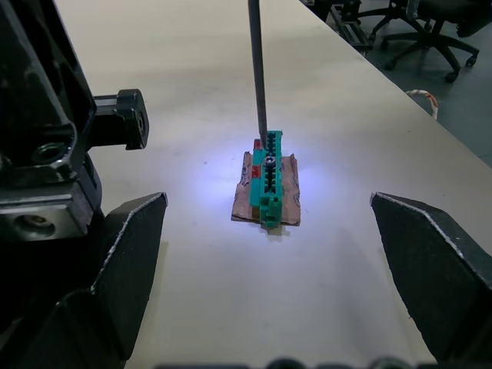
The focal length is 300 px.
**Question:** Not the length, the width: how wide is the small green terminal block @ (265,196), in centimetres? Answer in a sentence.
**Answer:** The estimated width of the small green terminal block @ (265,196) is 1.4 centimetres.

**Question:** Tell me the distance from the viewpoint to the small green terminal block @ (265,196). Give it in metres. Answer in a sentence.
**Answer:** The z-distance from the camera to the small green terminal block @ (265,196) is 0.116 metres.

